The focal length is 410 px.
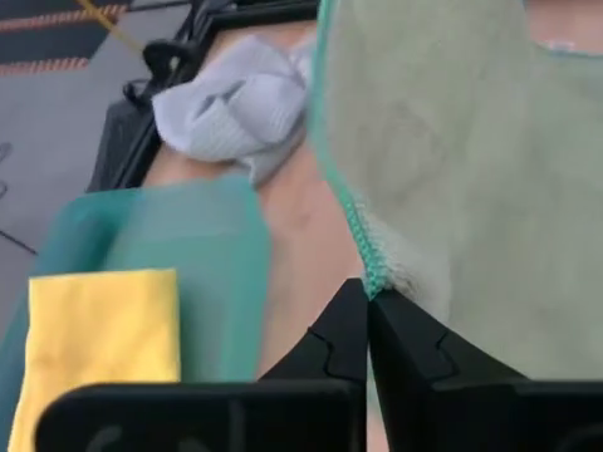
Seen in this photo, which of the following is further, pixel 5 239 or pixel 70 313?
pixel 5 239

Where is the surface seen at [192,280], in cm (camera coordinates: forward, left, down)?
(37.5, 9.7, 4.9)

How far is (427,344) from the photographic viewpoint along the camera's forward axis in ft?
0.222

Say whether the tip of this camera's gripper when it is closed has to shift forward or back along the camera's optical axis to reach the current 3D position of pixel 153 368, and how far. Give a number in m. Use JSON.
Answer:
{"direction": "forward", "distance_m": 0.192}

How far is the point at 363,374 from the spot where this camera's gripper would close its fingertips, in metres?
0.048

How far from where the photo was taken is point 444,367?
6.0 cm

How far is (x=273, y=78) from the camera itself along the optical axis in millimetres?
440

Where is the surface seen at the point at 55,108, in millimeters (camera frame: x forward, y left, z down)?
(2267, 1314, -631)

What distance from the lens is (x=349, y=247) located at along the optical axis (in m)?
0.348

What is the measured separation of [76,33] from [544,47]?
3.020m

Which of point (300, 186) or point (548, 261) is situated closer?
point (548, 261)

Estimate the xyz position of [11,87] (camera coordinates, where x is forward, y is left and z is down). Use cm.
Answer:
(251.8, 171.0, -82.2)

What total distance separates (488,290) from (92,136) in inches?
85.06

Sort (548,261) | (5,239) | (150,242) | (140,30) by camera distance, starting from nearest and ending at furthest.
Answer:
(548,261), (150,242), (5,239), (140,30)

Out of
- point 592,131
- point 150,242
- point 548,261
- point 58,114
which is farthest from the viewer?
point 58,114

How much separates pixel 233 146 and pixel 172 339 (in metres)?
0.186

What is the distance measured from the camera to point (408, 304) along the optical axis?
0.086 meters

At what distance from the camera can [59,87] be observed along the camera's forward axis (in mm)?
2382

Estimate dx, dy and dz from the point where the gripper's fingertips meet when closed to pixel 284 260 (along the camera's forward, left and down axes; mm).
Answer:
(252, 32, 10)

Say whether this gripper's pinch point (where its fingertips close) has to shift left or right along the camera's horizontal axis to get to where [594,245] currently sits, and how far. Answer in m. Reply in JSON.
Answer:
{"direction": "right", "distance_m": 0.201}

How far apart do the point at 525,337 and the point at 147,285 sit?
28.1 centimetres

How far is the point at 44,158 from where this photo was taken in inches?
80.55

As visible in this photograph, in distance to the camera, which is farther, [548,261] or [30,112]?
[30,112]

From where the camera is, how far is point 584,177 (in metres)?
0.314

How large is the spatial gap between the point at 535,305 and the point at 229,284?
24.4 cm

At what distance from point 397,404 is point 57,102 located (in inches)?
105.83

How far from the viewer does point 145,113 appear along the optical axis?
49.8cm
